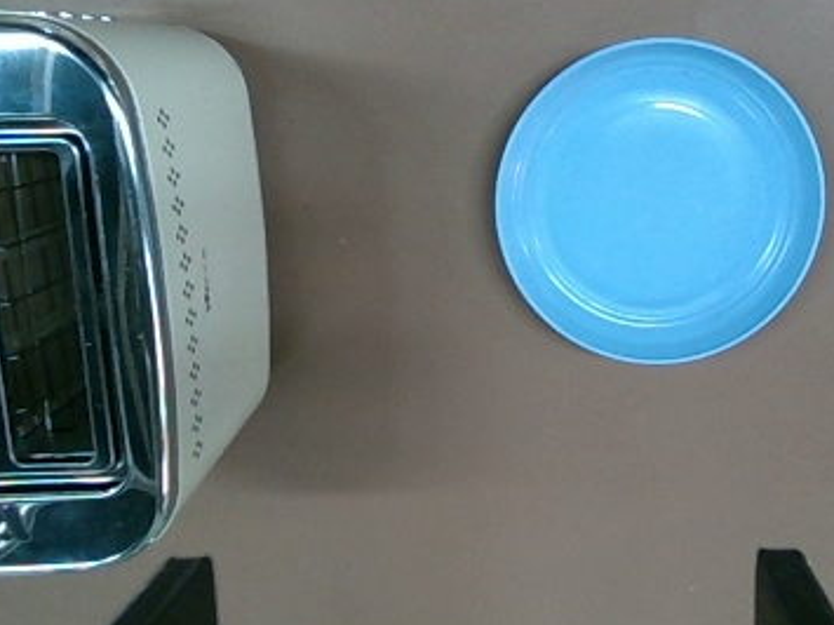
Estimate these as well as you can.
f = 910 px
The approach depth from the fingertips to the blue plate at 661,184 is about 40.3 cm.
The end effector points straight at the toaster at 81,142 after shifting 18.2 cm to the left and 7.9 cm up.
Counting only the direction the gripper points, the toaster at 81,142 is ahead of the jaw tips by 21.4 cm.
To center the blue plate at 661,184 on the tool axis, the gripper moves 7.8 cm to the right and 5.4 cm up.
